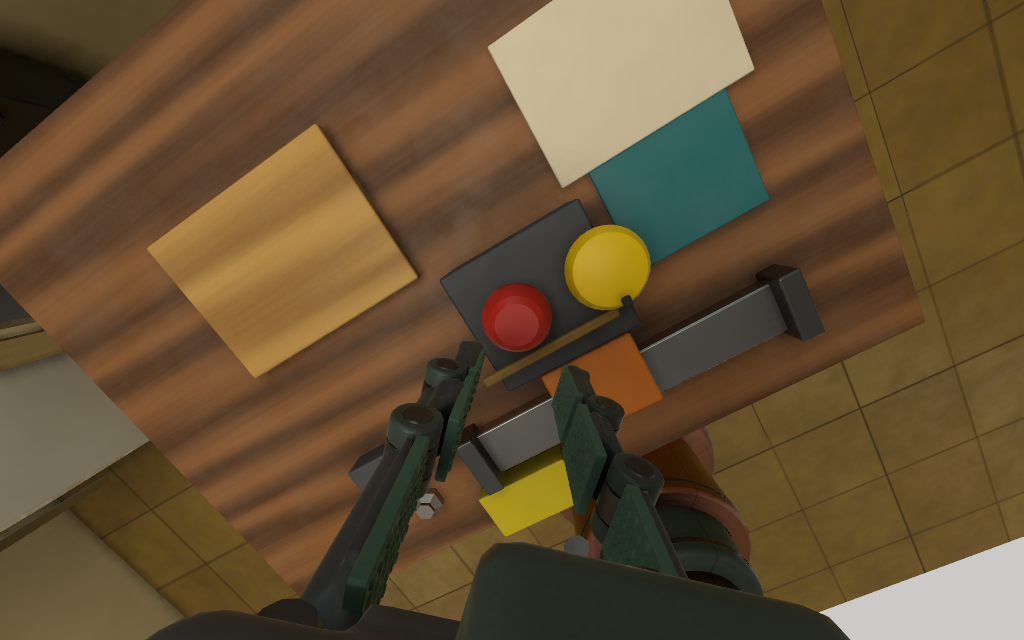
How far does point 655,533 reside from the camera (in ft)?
0.294

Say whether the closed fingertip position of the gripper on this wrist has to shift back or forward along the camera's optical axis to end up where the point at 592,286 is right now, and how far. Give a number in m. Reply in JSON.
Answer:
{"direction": "forward", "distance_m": 0.046}

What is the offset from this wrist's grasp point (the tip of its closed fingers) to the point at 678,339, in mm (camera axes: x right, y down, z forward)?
(119, -20, 102)

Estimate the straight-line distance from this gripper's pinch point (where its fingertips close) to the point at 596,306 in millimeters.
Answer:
83

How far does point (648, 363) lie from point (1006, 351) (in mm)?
1693

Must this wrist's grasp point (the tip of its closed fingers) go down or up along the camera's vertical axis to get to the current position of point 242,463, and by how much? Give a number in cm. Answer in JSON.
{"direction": "down", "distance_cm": 9.3}

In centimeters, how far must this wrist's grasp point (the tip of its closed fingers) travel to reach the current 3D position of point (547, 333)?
6.9

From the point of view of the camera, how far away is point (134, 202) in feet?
0.878

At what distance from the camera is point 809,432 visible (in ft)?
4.076

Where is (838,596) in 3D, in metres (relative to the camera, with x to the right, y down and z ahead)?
(1.270, 1.076, 1.428)

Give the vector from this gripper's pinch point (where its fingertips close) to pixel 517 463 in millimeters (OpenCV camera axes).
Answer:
(1, 84, 134)

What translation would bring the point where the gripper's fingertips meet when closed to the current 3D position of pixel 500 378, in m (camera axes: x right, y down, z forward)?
(-0.011, 0.005, 0.076)

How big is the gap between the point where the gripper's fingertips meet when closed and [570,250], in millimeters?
96

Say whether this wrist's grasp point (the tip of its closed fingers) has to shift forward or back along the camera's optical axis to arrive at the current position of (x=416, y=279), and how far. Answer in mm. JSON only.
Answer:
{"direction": "forward", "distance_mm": 101}

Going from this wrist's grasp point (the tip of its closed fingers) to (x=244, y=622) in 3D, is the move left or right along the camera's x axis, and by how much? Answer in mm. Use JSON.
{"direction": "left", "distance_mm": 32}

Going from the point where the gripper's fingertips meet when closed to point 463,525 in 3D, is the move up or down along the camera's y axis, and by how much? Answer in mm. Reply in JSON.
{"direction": "down", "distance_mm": 155}

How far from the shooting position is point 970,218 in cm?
104.9

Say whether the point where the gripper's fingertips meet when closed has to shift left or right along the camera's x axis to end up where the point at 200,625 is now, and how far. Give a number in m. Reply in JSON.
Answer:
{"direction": "left", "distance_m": 0.035}

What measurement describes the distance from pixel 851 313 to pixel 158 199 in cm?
51.9

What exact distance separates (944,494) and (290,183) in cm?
209.8
